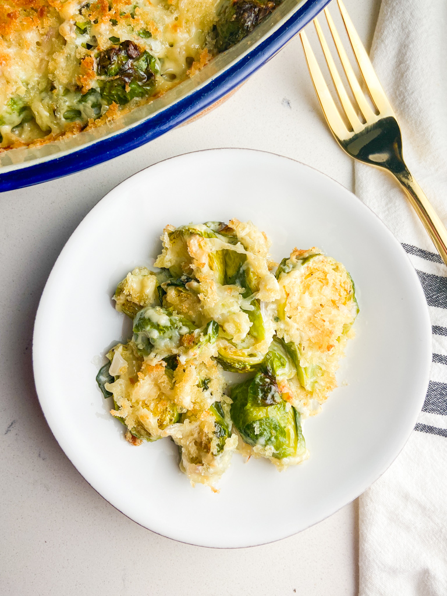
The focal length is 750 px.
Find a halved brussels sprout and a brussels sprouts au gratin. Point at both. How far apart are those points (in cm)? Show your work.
Halved brussels sprout: pixel (315, 315), depth ≈ 30.4 cm
Brussels sprouts au gratin: pixel (227, 333), depth ≈ 29.4 cm
Offset in the image plane ≈ 3.6 cm
Depth offset = 30.4 − 29.4 = 1.0 cm
Straight-line distance = √(offset in the image plane² + depth offset²) = √(3.6² + 1.0²) = 3.7 cm
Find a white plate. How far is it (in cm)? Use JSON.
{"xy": [328, 435], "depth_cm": 31.8}
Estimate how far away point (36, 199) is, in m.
0.320
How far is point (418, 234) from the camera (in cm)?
34.0
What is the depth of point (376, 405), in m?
0.318
